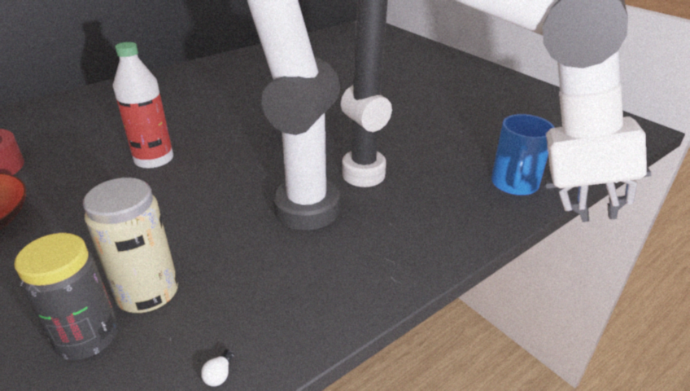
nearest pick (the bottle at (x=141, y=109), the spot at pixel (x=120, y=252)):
the spot at pixel (x=120, y=252)
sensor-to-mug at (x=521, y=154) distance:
30 inches
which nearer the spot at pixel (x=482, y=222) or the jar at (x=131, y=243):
the jar at (x=131, y=243)
